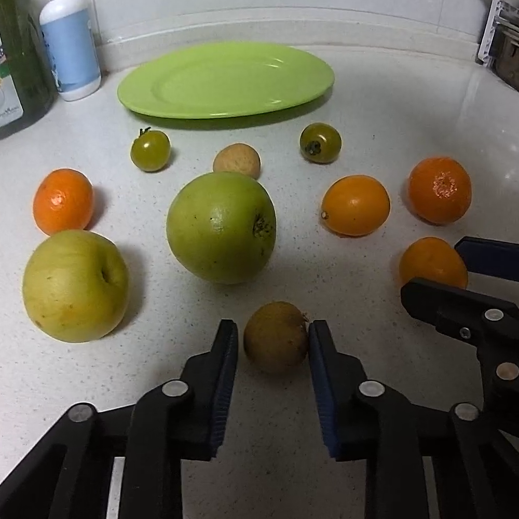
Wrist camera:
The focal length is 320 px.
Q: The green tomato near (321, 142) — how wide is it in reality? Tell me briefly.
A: Maybe 0.028 m.
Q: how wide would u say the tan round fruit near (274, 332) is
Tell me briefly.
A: Just about 0.023 m.
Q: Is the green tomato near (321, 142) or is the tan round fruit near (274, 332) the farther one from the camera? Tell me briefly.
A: The green tomato lies farther out.
